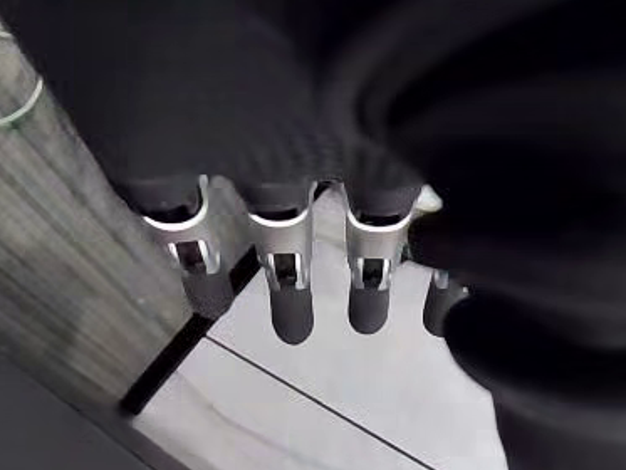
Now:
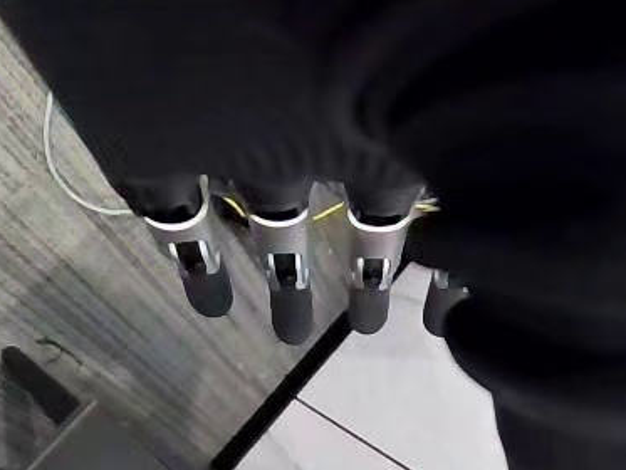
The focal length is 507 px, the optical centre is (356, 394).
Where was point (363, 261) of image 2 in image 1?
on the gripper
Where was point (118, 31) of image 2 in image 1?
on the gripper
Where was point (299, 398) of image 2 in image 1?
[210, 337]
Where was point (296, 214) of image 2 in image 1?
on the gripper
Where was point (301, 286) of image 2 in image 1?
on the gripper
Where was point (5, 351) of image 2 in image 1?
out of view
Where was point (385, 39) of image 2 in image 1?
on the gripper
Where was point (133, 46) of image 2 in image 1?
on the gripper
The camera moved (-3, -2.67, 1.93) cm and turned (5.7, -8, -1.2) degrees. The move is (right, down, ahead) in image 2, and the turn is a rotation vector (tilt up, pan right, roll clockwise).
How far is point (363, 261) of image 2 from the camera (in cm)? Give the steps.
In image 1: it moves with the camera, so can't triangulate
Depth by eye ~ 14.3 cm
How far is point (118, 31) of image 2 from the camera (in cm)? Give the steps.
In image 1: it moves with the camera, so can't triangulate
Depth by eye ~ 5.6 cm
